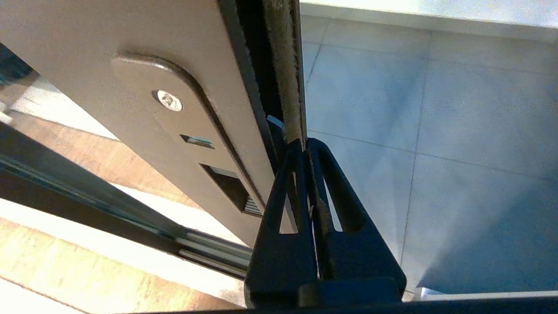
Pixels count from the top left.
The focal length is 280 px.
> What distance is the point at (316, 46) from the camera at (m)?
1.64
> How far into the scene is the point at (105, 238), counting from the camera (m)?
1.39
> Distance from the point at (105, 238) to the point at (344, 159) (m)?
1.23
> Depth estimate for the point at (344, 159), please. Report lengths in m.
1.32
